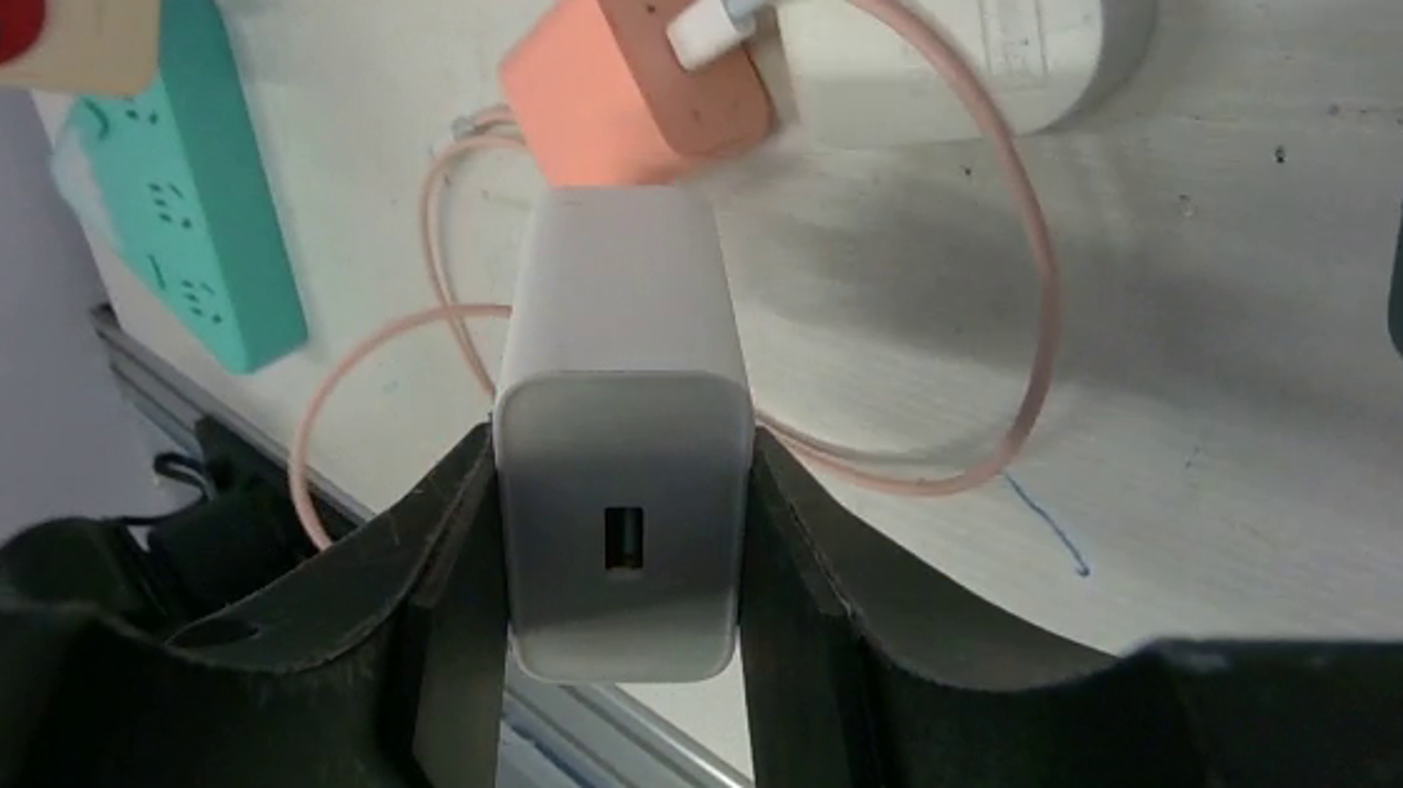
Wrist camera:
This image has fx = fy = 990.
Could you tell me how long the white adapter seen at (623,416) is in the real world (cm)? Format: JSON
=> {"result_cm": 7.5}
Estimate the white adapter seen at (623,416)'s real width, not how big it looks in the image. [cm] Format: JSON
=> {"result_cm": 3.0}
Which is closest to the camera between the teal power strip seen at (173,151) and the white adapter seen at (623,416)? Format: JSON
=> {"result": "white adapter"}
